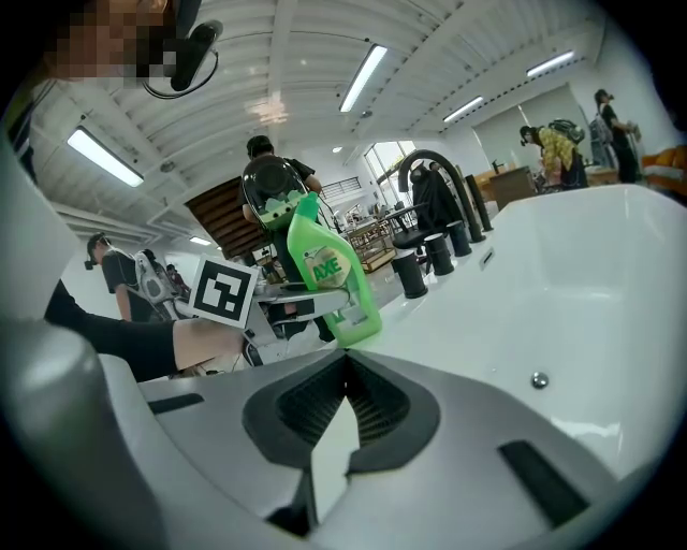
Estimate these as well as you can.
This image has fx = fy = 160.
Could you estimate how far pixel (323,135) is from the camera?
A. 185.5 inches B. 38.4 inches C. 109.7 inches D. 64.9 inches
C. 109.7 inches
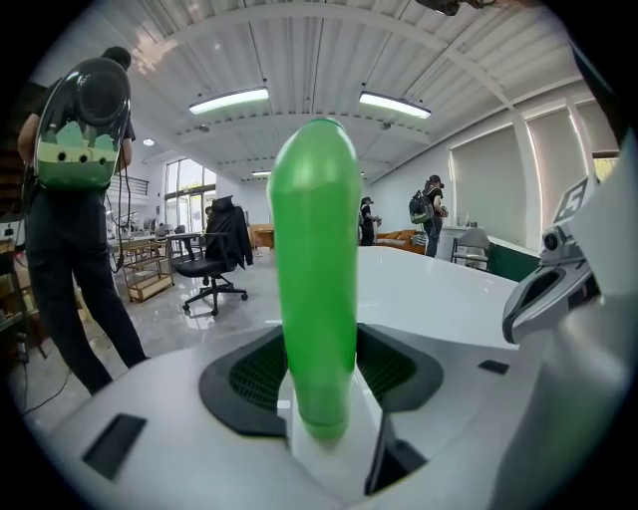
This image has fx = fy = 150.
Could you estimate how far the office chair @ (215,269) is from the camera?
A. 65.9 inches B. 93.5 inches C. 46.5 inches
C. 46.5 inches
